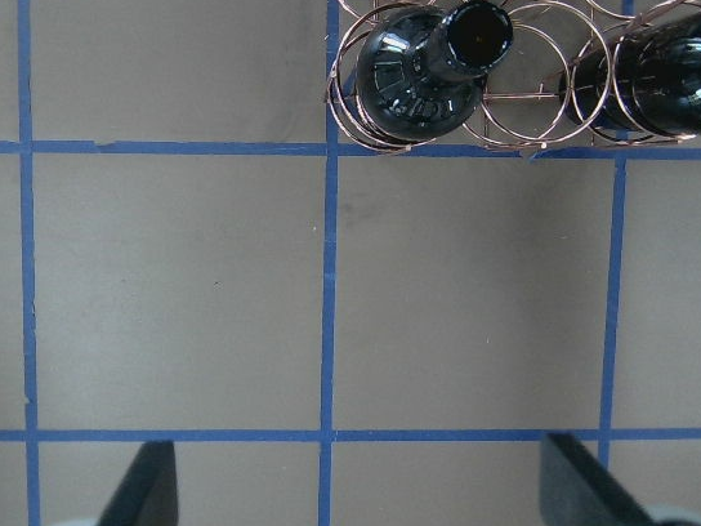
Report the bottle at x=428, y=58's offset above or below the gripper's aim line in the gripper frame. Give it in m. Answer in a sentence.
Go 0.124 m up.

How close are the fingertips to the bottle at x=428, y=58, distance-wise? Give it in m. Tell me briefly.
Roughly 0.171 m.

